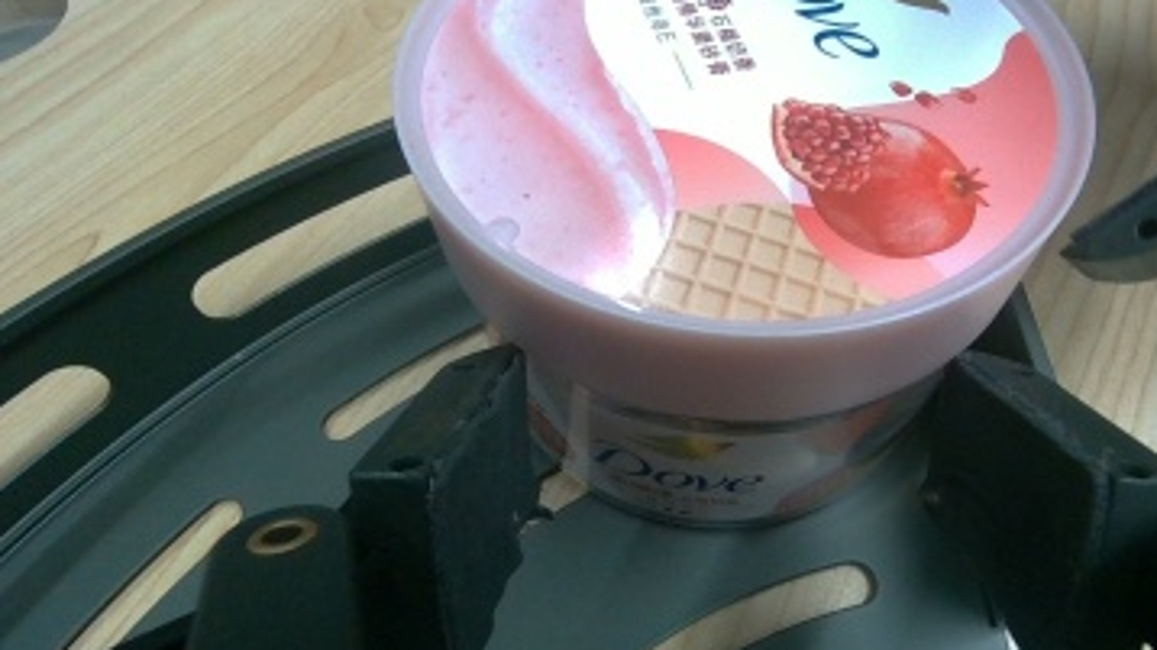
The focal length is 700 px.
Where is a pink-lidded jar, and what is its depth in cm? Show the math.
Position in the image: (751, 176)
Edge pixels: (447, 255), (1035, 255)
Span in the image = 1035 - 447 = 588 px
Actual span ≈ 7.3 cm
Depth = focal length × actual span / span in the image = 700 × 7.3 / 588 = 8.7 cm
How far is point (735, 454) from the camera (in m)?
0.090
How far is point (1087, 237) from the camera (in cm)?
11.0
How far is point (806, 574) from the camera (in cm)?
13.3
